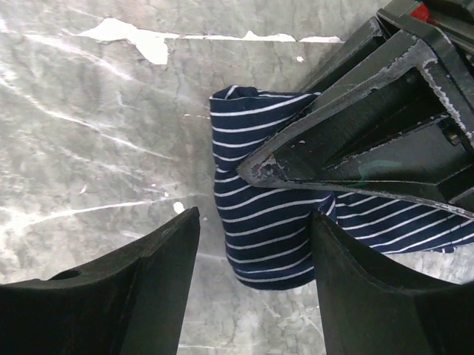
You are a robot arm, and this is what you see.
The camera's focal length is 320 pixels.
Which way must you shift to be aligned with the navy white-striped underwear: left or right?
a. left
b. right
b
